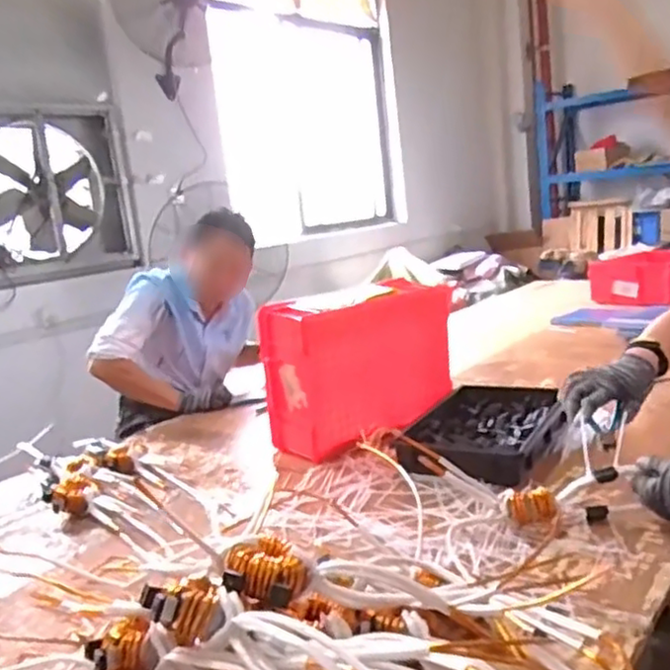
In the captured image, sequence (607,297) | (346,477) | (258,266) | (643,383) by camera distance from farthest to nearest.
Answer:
(258,266) > (607,297) > (346,477) > (643,383)

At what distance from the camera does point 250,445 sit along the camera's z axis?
1391 millimetres

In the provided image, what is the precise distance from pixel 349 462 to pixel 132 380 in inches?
24.18

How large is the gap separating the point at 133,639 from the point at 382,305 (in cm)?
79.9

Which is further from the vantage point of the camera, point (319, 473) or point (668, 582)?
point (319, 473)

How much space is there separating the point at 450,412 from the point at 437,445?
22.0 cm

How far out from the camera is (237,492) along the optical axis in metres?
1.174

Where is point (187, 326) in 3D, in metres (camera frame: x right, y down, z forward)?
(-0.380, -0.022, 1.758)

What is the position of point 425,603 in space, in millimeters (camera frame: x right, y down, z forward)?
(92, 273, 695)

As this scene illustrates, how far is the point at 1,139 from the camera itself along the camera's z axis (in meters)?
2.587

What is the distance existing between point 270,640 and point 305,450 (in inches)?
26.25

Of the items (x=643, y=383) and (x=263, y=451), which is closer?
(x=643, y=383)

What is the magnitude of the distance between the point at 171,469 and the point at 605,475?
2.485 ft

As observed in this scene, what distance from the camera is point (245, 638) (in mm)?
574

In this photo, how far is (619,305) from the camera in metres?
2.270

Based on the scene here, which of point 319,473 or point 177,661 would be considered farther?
point 319,473

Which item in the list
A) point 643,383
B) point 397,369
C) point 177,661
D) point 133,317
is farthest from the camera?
point 133,317

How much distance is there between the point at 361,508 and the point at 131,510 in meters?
0.380

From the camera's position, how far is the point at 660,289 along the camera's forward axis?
222.6cm

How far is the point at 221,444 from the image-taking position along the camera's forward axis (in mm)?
1431

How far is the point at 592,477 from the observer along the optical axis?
0.944 m

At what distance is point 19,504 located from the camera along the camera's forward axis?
1235mm

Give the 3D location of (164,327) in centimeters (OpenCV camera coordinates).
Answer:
(-42.7, -1.9, 171.4)
